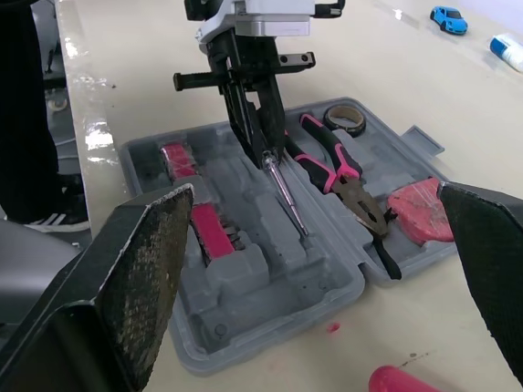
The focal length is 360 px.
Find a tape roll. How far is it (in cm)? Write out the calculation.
Location: (338, 118)
Opposite edges: (325, 112), (365, 126)
Apparent span = √((365 - 325)² + (126 - 112)²) = 42 px
Physical span ≈ 4.3 cm
Distance from the camera = focal length × physical span / apparent span = 360 × 4.3 / 42 = 36.9 cm
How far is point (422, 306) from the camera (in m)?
0.234
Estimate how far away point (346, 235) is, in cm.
25.4
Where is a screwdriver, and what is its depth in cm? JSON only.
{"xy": [270, 163], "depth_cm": 28.3}
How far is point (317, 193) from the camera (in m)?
0.282
